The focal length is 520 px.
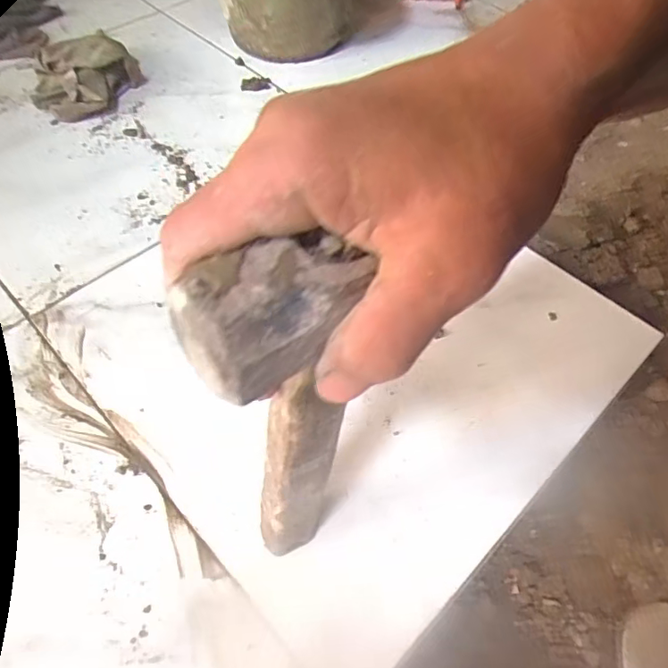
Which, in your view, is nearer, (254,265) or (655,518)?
(254,265)

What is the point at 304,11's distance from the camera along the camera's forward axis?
64.5 centimetres

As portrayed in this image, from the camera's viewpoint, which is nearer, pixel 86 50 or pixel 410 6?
pixel 86 50

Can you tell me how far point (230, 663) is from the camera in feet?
1.040

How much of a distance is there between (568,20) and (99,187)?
0.522 m

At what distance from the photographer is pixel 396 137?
128 millimetres

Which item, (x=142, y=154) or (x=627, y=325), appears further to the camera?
(x=142, y=154)

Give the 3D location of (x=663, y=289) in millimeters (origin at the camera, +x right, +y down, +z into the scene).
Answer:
(332, -45, 526)

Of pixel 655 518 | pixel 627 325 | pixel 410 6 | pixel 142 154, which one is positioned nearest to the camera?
pixel 655 518

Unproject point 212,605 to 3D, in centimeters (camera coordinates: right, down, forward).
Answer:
(-7.7, 17.3, 33.4)

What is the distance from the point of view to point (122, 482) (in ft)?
1.239

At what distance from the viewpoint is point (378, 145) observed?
128 millimetres

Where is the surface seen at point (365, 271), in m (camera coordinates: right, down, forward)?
(0.009, -0.017, 0.145)

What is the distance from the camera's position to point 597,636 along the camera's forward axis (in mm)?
360

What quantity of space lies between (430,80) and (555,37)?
0.039m

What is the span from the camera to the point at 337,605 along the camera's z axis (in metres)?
0.337

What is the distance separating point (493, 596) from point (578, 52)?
0.348 metres

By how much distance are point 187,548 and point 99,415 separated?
0.424 ft

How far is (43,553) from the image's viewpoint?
349mm

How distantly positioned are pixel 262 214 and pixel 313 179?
0.017m

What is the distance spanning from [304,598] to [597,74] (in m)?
0.325

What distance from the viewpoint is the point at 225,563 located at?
34.9 cm

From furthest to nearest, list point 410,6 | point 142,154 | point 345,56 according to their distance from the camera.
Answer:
point 410,6
point 345,56
point 142,154
